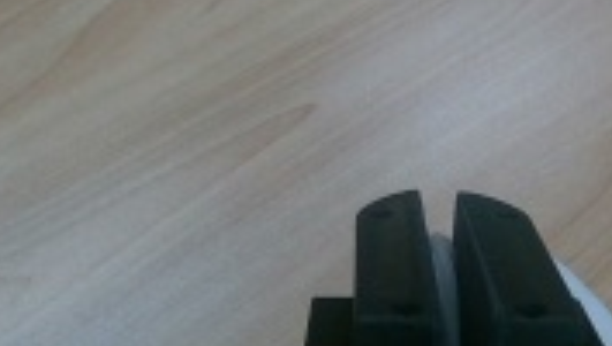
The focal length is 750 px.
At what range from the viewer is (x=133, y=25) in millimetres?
237

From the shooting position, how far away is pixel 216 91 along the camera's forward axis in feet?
0.747

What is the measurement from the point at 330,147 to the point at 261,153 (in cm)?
2.0

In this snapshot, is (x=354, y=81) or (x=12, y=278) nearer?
(x=12, y=278)

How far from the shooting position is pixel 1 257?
20.8 cm

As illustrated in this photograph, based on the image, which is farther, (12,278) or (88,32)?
(88,32)

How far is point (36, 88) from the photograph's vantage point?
229 millimetres

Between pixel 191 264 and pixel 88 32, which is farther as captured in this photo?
pixel 88 32

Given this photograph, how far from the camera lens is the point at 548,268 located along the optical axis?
0.270ft

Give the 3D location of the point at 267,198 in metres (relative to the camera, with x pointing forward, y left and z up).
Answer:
(0.213, 0.010, -0.007)

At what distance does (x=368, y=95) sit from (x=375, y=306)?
15.2 cm

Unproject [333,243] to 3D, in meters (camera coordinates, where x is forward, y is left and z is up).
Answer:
(0.208, -0.008, -0.020)

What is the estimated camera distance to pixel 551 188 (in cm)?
21.3

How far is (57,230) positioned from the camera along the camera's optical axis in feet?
0.691

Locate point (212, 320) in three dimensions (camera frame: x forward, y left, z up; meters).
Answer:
(0.200, 0.024, -0.039)

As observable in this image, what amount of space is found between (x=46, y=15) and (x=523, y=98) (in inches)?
5.89

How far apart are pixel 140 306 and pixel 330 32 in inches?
3.95

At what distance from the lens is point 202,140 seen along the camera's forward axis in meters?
0.221

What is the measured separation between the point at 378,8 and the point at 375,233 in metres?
0.156

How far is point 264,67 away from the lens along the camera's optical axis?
23.1cm
